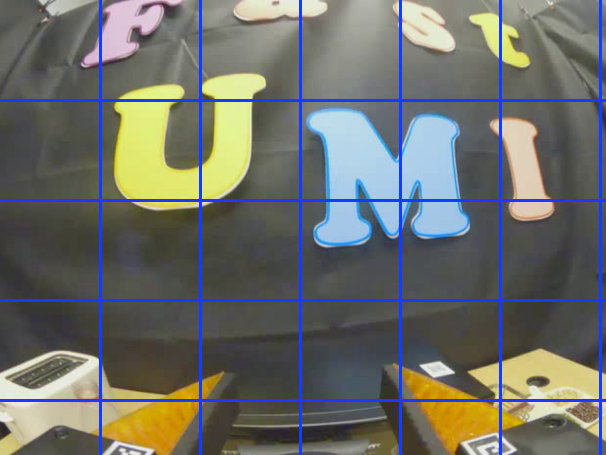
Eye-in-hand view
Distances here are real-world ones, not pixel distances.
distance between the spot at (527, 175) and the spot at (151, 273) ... 37.6 inches.
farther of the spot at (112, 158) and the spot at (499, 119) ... The spot at (499, 119).
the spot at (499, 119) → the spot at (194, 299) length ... 36.0 inches.
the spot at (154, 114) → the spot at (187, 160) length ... 6.1 inches.
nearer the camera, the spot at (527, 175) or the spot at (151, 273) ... The spot at (151, 273).
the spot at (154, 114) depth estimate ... 23.9 inches.
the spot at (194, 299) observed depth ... 23.4 inches.
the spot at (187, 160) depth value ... 24.4 inches.
